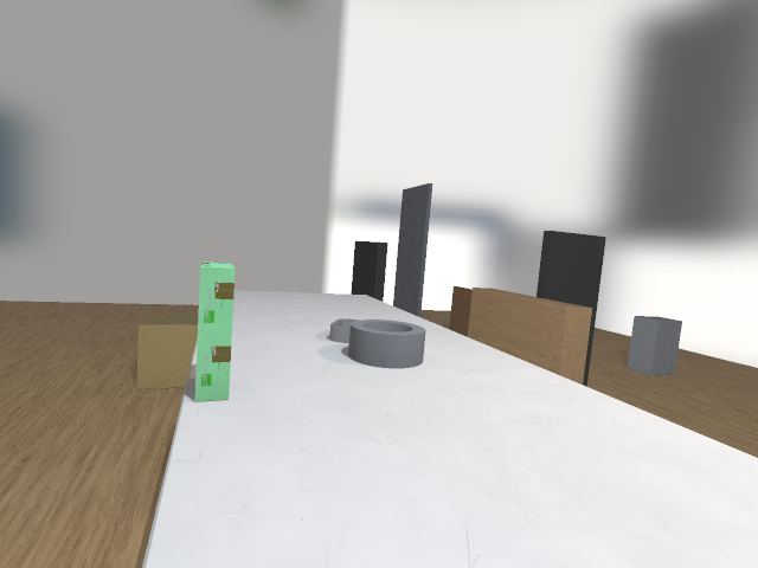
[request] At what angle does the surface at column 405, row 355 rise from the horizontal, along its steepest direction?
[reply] 90°
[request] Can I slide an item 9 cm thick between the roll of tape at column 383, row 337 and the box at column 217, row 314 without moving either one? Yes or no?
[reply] yes
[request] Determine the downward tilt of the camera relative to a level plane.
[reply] 5°
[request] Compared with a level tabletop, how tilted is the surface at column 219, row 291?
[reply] 90°
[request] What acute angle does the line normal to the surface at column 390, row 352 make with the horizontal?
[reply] 0°
